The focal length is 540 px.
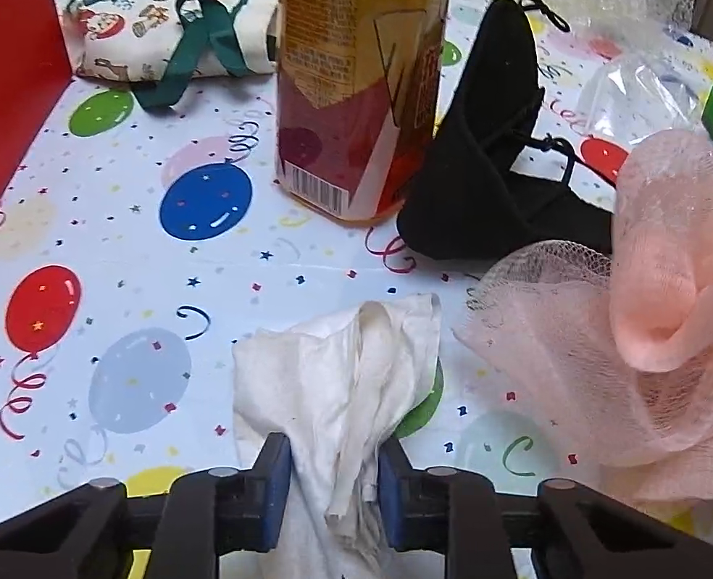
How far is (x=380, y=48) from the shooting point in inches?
6.96

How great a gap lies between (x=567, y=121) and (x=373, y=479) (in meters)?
0.273

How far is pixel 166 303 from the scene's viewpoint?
0.689 ft

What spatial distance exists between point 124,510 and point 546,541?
0.074m

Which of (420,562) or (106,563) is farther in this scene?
(420,562)

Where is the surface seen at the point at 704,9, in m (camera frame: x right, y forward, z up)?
(1.886, 2.183, 1.528)

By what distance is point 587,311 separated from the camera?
5.75 inches

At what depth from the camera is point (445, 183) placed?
0.197 metres

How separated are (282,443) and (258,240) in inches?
4.77

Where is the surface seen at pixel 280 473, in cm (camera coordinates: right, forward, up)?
(-1.7, 11.6, -4.1)

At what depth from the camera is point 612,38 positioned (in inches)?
16.24

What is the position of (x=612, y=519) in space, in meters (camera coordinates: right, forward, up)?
(0.043, 0.077, -0.037)

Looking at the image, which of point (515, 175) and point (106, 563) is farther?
point (515, 175)

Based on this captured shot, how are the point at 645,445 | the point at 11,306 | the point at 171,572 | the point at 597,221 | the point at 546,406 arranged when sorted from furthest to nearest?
1. the point at 597,221
2. the point at 11,306
3. the point at 546,406
4. the point at 645,445
5. the point at 171,572

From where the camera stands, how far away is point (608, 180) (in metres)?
0.282

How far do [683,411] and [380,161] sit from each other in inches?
5.73

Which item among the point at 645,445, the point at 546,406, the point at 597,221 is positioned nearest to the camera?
the point at 645,445

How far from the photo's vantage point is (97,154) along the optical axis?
26.8 centimetres

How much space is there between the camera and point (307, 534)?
0.414 ft

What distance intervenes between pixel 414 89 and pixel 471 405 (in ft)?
0.393

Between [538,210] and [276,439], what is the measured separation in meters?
0.181

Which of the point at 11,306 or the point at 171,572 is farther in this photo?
the point at 11,306

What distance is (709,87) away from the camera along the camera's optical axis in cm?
39.3
